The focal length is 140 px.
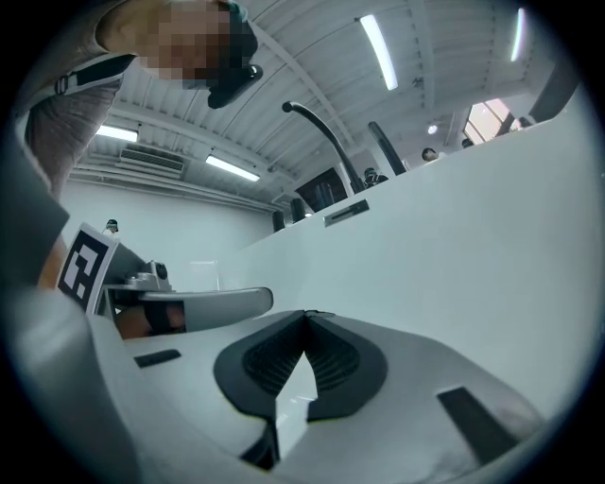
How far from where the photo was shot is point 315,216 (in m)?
0.365

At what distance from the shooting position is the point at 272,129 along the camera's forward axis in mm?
2169

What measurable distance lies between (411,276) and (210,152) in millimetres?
3336

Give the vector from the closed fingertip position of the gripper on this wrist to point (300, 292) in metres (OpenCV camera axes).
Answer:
(-0.001, 0.094, 0.260)

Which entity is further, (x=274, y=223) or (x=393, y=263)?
(x=274, y=223)

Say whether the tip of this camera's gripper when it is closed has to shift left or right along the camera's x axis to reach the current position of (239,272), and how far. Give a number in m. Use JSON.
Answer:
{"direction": "left", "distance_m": 0.268}

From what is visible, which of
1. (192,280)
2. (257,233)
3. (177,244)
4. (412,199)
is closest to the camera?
(412,199)

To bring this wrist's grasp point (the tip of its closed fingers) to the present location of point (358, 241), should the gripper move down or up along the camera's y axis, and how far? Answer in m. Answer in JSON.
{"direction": "up", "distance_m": 0.046}

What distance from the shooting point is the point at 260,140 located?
2343 mm

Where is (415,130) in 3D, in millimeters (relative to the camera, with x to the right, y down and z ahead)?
(2548, -2433, 2226)

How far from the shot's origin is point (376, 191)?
0.895ft

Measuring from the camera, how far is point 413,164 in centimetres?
373.3

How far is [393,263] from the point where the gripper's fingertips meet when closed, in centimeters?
22.1

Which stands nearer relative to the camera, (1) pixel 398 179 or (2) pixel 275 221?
(1) pixel 398 179

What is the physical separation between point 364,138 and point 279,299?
3490 millimetres

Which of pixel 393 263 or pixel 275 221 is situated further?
pixel 275 221

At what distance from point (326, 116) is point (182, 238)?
3.785 metres

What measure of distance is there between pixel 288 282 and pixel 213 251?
3.338 m

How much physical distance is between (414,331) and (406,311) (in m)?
0.042

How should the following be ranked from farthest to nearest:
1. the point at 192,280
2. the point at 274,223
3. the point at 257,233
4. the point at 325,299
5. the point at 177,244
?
the point at 257,233
the point at 177,244
the point at 192,280
the point at 274,223
the point at 325,299

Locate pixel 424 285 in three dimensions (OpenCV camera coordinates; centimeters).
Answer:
(21.5, 8.3, 19.7)

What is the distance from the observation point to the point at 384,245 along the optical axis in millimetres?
253

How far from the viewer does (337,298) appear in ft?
0.983

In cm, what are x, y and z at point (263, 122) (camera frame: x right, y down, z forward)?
(-68.2, -199.2, 198.7)

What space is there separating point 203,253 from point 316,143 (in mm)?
3494

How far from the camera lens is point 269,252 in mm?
462

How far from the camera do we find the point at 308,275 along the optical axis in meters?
0.356
